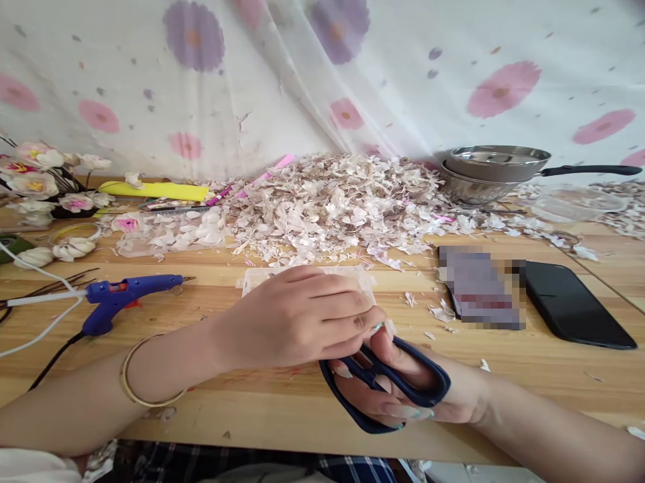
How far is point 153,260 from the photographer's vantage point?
1.071 feet

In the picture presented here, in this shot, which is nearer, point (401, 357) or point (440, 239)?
point (401, 357)

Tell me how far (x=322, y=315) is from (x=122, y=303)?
0.264m

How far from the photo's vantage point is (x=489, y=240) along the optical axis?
0.454 meters

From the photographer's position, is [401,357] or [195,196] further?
[195,196]

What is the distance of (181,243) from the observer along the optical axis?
35.3cm

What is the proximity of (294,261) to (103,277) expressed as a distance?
0.322 m

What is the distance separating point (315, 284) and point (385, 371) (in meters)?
0.107

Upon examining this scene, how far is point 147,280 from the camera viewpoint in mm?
233

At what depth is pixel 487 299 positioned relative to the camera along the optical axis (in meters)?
0.357

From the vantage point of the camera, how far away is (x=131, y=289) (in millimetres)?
218

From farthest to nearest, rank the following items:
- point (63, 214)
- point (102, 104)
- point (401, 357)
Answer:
point (63, 214)
point (102, 104)
point (401, 357)

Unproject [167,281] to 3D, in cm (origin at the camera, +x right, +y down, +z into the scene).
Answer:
(-21.1, 7.4, 25.4)

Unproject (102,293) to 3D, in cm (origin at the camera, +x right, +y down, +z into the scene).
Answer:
(-24.5, 7.7, 19.5)

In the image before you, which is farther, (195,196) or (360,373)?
(195,196)

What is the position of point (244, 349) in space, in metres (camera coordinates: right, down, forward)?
(-0.052, 0.095, 0.132)

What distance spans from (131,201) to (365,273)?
58.1 centimetres

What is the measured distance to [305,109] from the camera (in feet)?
1.330

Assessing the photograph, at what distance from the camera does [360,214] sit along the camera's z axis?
16.25 inches

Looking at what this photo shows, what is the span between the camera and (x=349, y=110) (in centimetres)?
39.7

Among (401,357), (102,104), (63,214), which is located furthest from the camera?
(63,214)

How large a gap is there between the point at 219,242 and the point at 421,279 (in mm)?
349

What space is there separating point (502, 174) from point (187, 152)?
2.172ft
